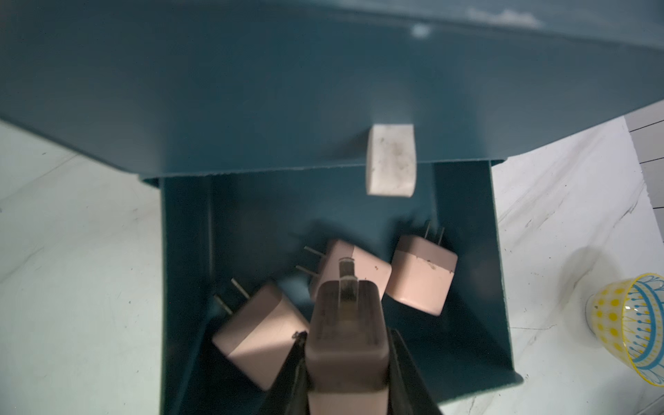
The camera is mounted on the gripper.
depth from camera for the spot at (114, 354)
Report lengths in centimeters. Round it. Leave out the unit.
20

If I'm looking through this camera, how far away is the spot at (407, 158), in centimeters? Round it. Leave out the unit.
7

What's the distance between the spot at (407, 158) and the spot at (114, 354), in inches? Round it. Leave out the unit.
11

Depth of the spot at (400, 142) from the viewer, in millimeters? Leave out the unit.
72

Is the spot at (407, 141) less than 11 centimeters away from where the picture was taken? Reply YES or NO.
YES.

